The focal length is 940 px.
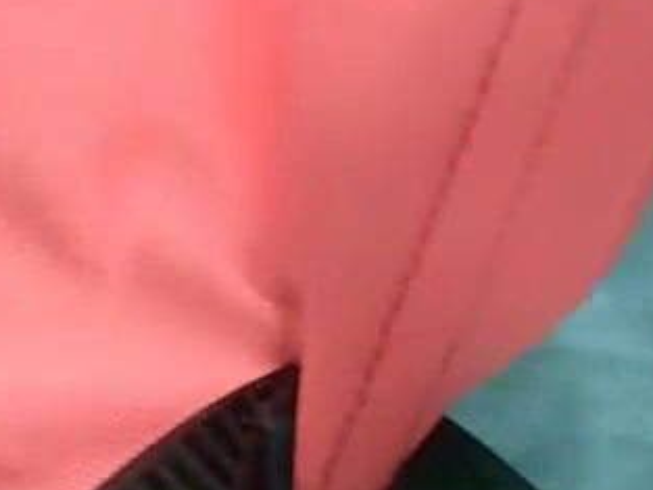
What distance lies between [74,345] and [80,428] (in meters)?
0.015

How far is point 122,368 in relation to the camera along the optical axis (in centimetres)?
13.6

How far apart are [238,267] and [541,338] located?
47mm

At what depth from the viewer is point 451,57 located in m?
0.110

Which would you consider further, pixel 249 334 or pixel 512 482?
pixel 249 334

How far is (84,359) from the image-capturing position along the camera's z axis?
13.6 cm

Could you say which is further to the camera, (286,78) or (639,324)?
(639,324)

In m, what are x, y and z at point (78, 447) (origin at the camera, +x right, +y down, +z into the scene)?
(-0.037, 0.031, 0.146)

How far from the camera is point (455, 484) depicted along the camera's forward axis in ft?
0.351

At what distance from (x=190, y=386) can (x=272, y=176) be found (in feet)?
0.117

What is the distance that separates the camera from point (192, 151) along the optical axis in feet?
0.397

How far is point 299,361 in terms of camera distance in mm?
133

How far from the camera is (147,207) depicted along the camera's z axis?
0.409 feet

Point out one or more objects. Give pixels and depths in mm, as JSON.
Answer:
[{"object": "red shirt", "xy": [84, 99], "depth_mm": 120}]

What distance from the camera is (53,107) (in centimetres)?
12.1

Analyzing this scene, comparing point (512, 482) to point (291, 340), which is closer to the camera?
point (512, 482)

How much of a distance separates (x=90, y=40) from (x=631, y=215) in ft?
0.241

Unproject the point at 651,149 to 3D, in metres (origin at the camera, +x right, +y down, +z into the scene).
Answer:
(0.041, -0.012, 0.117)
